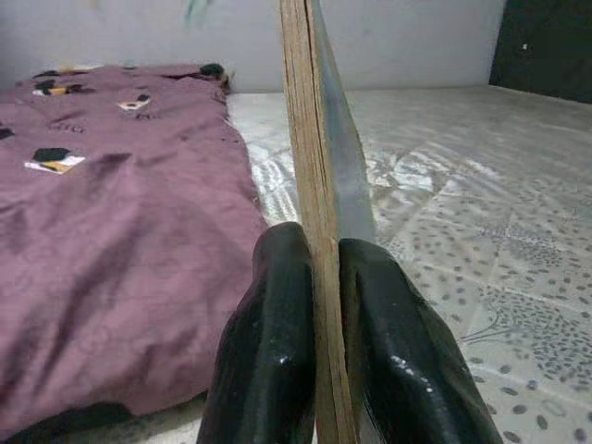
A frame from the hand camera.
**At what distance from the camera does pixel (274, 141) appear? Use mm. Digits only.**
761

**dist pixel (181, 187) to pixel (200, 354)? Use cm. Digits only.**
26.9

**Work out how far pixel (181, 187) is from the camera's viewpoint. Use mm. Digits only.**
445

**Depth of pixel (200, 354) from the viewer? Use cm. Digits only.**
21.7

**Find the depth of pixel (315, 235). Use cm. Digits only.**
9.3

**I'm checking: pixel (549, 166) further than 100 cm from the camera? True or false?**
False.

